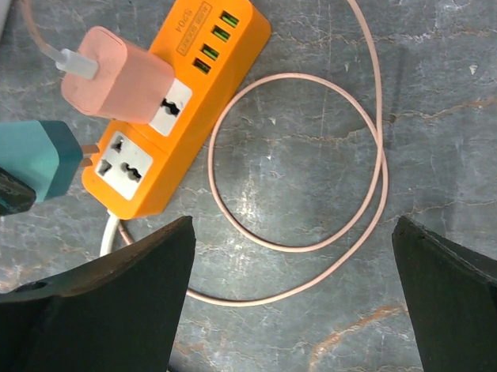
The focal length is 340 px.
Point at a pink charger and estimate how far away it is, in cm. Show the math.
Position in the image: (123, 94)
Edge pixels: (98, 116), (136, 45)
Apparent size = √((136 - 98)² + (116 - 45)²) = 81 px
Physical size ≈ 4.1 cm
Depth = focal length × physical size / apparent size = 340 × 4.1 / 81 = 17.2 cm
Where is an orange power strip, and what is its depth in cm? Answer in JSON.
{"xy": [214, 35], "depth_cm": 19.9}
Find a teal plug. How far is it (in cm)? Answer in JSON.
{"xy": [32, 148], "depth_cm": 15.8}
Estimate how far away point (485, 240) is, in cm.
20.1
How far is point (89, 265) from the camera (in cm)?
9.2
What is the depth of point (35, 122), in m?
0.16
